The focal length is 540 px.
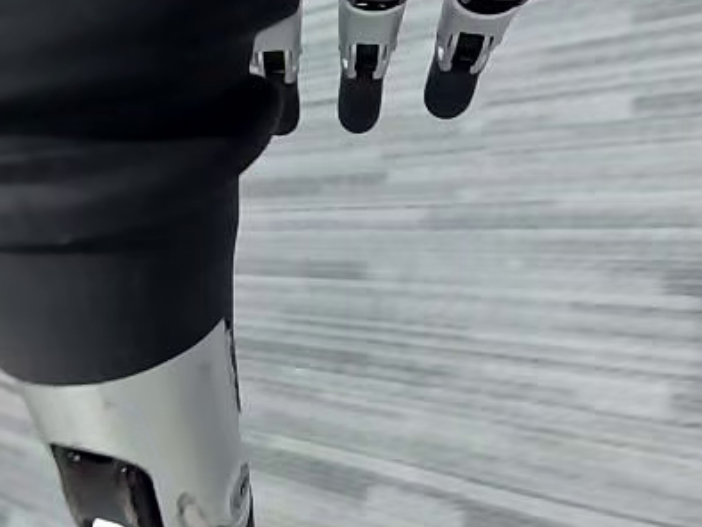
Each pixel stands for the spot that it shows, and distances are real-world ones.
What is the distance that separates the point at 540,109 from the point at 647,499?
41.6cm

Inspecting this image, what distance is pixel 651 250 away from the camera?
584 mm

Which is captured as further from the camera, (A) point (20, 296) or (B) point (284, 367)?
(B) point (284, 367)

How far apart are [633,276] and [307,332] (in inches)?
15.30

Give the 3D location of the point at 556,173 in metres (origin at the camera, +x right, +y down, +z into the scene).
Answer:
(0.232, -0.104, 0.635)

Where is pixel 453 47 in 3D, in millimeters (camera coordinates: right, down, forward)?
(29, -63, 155)

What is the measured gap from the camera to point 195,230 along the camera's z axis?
0.201ft

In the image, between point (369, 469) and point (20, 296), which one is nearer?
point (20, 296)

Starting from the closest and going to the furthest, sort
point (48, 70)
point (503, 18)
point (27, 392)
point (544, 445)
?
point (48, 70), point (27, 392), point (503, 18), point (544, 445)

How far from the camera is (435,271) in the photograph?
678 millimetres

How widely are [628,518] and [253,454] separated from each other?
43.7cm

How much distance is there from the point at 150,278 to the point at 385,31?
0.368ft

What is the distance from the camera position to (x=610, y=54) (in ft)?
2.08

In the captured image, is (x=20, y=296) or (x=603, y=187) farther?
(x=603, y=187)

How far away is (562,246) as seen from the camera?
61.9 centimetres

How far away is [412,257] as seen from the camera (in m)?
0.69

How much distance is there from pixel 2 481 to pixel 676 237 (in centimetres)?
113.3

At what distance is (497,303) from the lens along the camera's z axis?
638mm

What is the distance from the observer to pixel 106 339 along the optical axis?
0.196 feet

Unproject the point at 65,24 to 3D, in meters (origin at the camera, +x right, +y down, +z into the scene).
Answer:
(-0.024, -0.020, 0.042)

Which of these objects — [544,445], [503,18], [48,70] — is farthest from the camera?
[544,445]

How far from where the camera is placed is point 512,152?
66.0 centimetres

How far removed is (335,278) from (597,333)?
313mm
